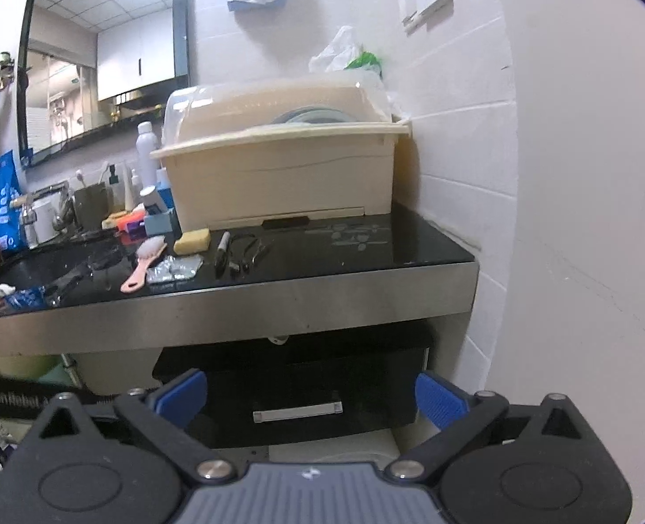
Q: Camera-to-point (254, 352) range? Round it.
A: 0.50 m
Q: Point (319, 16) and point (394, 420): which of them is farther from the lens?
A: point (319, 16)
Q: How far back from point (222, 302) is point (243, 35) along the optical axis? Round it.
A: 0.33 m
